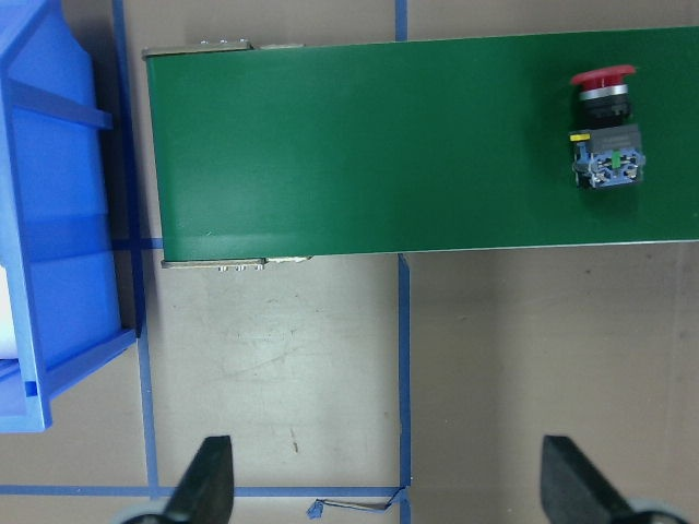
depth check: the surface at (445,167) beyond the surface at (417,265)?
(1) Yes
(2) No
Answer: (2)
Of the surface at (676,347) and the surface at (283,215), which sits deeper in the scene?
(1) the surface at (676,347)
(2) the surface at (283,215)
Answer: (1)
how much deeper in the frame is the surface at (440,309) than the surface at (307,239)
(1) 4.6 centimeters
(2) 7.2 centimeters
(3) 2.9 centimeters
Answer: (2)
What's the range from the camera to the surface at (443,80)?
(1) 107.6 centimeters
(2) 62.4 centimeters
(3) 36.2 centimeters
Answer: (3)
